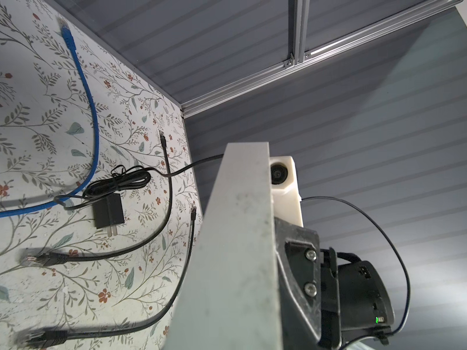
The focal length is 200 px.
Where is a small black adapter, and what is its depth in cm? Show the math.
Position in the image: (108, 215)
Edge pixels: (105, 197), (110, 226)
Size in the image = √((110 - 105)² + (226 - 197)²) = 29 px
Physical size ≈ 4.4 cm
Distance from the camera = focal length × physical size / size in the image = 200 × 4.4 / 29 = 30.3 cm
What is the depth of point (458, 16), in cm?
59.2
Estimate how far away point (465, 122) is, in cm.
56.4
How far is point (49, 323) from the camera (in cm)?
22.8
